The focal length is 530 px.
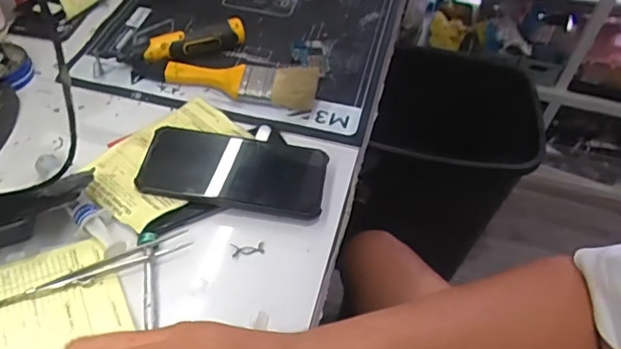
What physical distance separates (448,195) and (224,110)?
0.560 metres

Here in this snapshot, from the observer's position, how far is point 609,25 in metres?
1.452

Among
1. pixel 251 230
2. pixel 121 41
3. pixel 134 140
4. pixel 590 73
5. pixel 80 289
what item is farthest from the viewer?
pixel 590 73

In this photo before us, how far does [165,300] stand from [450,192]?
2.264ft

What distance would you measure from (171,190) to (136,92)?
16.6 centimetres

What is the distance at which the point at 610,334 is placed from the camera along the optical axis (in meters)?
0.357

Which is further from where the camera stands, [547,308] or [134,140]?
[134,140]

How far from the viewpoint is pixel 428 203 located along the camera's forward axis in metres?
1.009

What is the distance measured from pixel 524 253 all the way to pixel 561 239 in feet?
0.538

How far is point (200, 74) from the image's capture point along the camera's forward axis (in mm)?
579

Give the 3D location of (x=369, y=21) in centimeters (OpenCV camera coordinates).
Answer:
(7.7, -20.0, 71.0)

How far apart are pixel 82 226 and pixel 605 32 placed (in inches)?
56.92

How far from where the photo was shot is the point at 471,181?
96.3cm

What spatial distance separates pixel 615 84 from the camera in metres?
1.514

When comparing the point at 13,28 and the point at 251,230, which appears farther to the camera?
the point at 13,28

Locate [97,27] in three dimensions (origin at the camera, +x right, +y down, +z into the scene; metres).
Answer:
(-0.271, -0.188, 0.666)

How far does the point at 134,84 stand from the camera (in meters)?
0.579

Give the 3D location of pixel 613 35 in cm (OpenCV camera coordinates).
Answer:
(78.8, -36.2, 145.1)

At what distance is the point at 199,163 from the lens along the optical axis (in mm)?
477

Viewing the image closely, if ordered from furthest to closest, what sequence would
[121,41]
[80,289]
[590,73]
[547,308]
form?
[590,73] > [121,41] > [80,289] > [547,308]

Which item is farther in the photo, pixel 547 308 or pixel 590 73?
pixel 590 73

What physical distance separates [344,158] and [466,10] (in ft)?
5.483

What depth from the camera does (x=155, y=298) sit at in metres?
0.404
